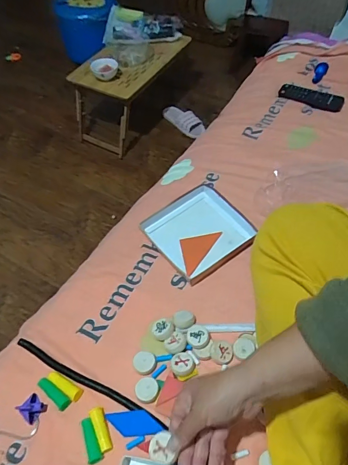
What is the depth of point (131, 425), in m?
0.509
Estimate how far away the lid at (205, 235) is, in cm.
70.8
